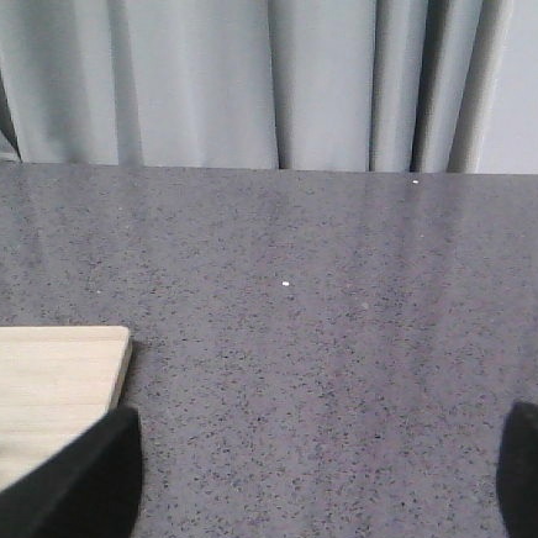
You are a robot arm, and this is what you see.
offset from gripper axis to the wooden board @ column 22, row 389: left: 18.6 cm, down: 12.2 cm
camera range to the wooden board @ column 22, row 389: 37.4 cm
